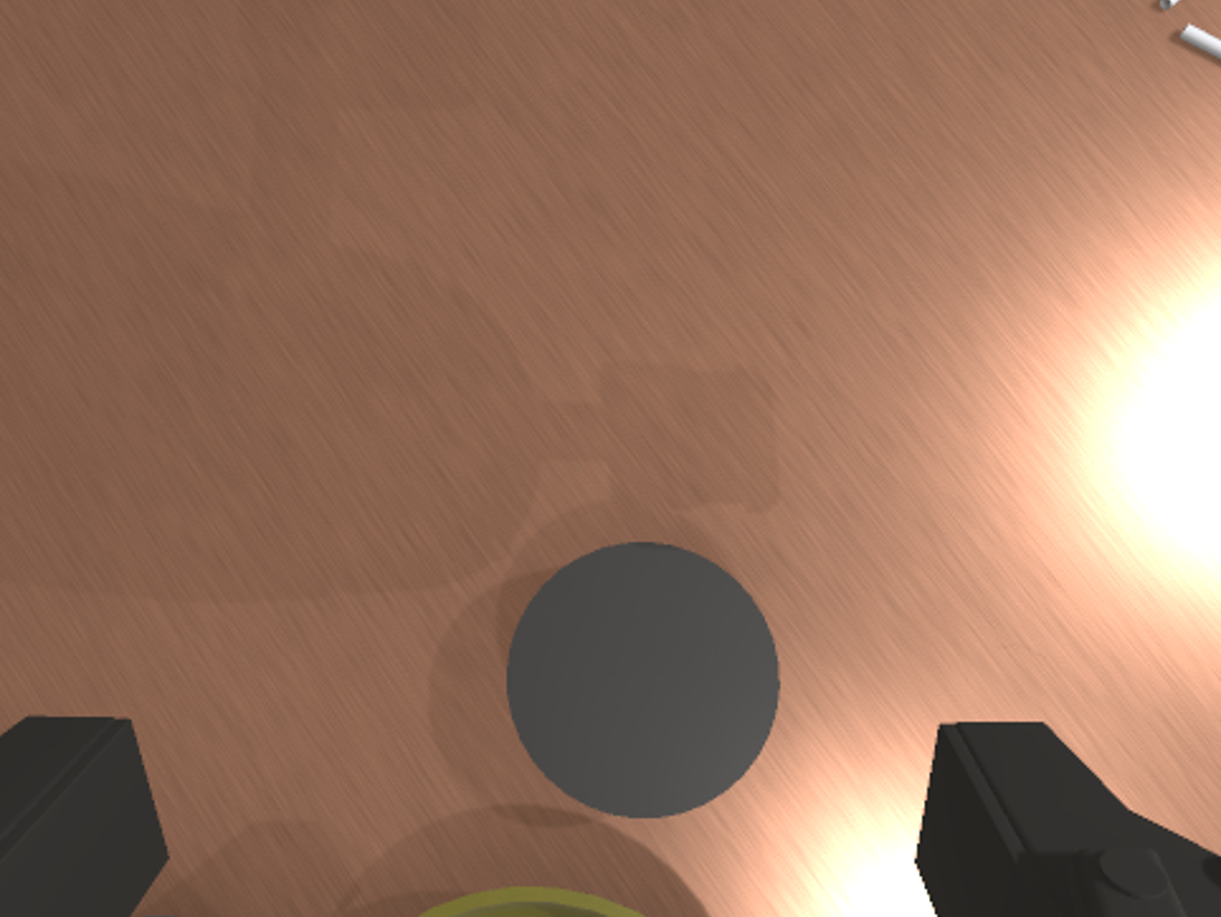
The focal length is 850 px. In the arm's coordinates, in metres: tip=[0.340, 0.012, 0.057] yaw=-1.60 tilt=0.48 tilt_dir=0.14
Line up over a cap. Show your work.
Cap: at (642, 680)
Spot straight below the gripper: (624, 692)
Offset right in the picture ~ 0.003 m
Offset up in the picture ~ 0.003 m
Picture right, in the arm's axes = (cos(yaw), sin(yaw)) = (cos(-1.60), sin(-1.60)) = (-0.029, -1.000)
Picture up, in the arm's axes = (-sin(yaw), cos(yaw)) = (1.000, -0.029)
Move = offset right * picture right + offset up * picture up = 0.003 * (-0.029, -1.000) + 0.003 * (1.000, -0.029) = (0.003, -0.003) m
New position = tip + move = (0.340, 0.012) + (0.003, -0.003) = (0.343, 0.009) m
Length of the move = sqrt(0.003**2 + (-0.003)**2) = 0.004 m
Lined up before the move (within 0.02 m)? 0.004 < 0.02, so yes
